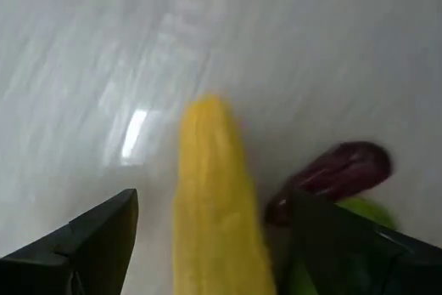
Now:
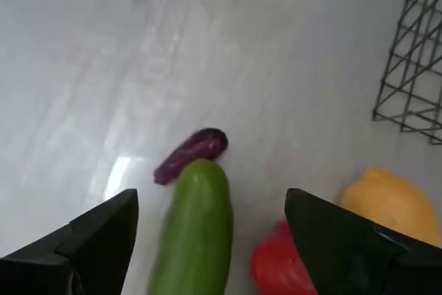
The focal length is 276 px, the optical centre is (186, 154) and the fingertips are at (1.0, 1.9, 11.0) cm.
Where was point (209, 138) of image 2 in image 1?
[370, 161]
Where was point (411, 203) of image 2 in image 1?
out of view
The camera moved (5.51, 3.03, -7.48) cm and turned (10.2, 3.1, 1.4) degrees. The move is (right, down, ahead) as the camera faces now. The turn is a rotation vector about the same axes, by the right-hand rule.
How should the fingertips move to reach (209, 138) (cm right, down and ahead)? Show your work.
Match in image 1: (370, 161)
Lens distortion: small
With the camera's turn undone = (370, 161) rotated by (-10.2, -3.1, -1.4) degrees = (353, 206)
Disparity in x = 353 - 209 = 144 px
Pixels from centre = 353 - 186 = 167 px
Depth = (focal length * move right - pixels from centre * move ahead) / disparity = (276 * 5.51 - 167 * (-7.48)) / 144 = (1520.76 - (-1249.16)) / 144 = 2769.92 / 144 = 19.2 cm
Right of the camera = (x - centre x) * depth / focal length = (209 - 186) * 19.2 / 276 = 1.6 cm
Down from the camera = (y - centre y) * depth / focal length = (138 - 154) * 19.2 / 276 = -1.1 cm
From the fingertips = (right, down, depth) - fingertips = (1.6, -1.1, 19.2) - (1.0, 1.9, 11.0) = (0.6, -3.0, 8.2) cm
Would the fingertips close on that exact spot? no
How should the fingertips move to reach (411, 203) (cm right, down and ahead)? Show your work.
Match in image 1: out of view, so can't triangulate
Depth ~ 16.3 cm
Right of the camera ~ 13.5 cm
Down from the camera ~ 2.9 cm
From the fingertips = (right, down, depth) - fingertips = (13.5, 2.9, 16.3) - (1.0, 1.9, 11.0) = (12.5, 1.0, 5.3) cm
Would the fingertips close on that exact spot? no
